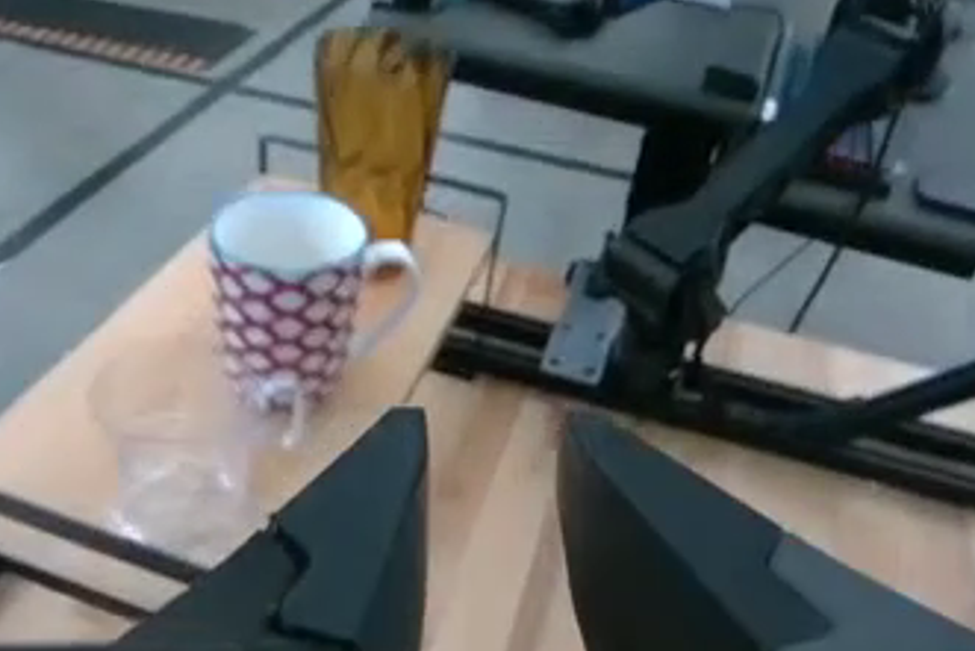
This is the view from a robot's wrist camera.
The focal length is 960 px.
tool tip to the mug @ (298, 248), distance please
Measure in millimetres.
Approx. 403 millimetres
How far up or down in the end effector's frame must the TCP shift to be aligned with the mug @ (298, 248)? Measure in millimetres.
Down: 99 millimetres
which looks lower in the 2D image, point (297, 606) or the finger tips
Point (297, 606)
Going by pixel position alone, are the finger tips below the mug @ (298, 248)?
Yes
